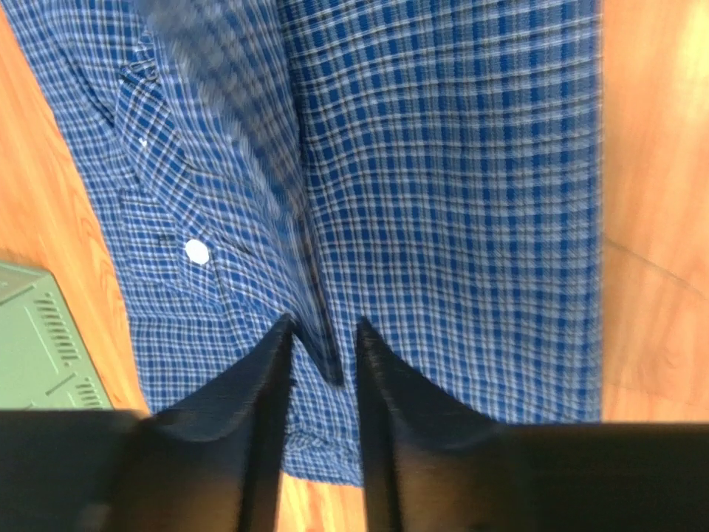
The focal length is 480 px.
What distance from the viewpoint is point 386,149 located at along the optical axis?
16.4cm

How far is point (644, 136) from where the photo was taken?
0.138 metres

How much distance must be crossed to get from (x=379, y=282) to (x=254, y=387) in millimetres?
107

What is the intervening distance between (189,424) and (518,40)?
0.410 feet

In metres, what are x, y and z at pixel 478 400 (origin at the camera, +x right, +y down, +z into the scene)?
(0.051, 0.055, 0.200)

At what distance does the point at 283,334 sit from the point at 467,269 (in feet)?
0.250

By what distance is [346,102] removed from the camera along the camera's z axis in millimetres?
161

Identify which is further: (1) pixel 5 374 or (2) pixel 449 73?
(1) pixel 5 374

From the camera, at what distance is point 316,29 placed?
152mm

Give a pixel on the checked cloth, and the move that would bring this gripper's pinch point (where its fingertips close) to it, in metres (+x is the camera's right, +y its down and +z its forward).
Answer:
[447, 166], offset (0.039, -0.053, 0.009)

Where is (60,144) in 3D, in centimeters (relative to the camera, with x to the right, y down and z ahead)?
(-16.6, -6.9, 26.0)

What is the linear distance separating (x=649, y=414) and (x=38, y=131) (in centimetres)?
32.8

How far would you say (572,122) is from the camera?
13.5 cm

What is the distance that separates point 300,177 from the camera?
16.3cm

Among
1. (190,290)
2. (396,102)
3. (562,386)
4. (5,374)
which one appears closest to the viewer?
(396,102)

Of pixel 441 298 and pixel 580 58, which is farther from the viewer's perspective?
pixel 441 298

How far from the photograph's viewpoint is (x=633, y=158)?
142 mm

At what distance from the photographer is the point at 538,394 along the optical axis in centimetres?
18.3
